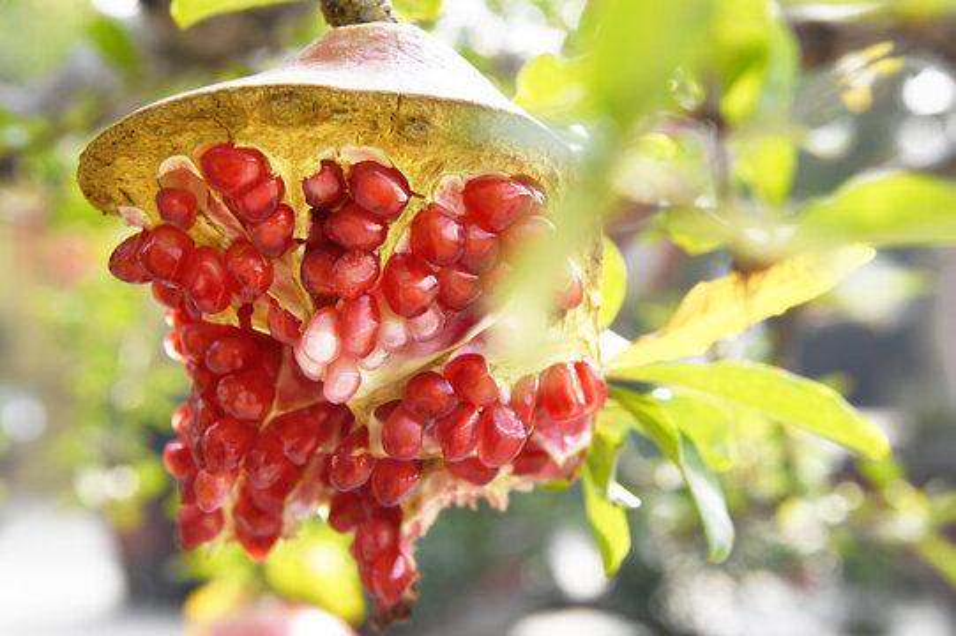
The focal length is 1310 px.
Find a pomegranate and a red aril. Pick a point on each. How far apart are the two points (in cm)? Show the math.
Pomegranate: pixel (349, 294), depth ≈ 20.2 cm
Red aril: pixel (232, 168), depth ≈ 20.0 cm
Offset in the image plane ≈ 2.6 cm
Depth offset = 20.2 - 20.0 = 0.2 cm
Total distance = √(offset in the image plane² + depth offset²) = √(2.6² + 0.2²) = 2.6 cm
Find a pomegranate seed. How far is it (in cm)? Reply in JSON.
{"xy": [497, 202], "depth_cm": 20.1}
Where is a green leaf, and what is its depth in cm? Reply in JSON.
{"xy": [774, 398], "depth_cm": 23.8}
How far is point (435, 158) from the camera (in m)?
0.20
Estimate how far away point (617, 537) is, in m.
0.24
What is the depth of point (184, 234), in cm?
21.6
